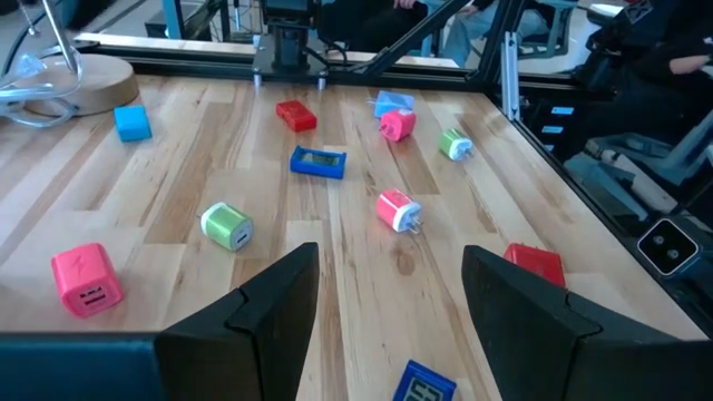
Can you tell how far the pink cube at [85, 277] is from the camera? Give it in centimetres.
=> 24.9 cm
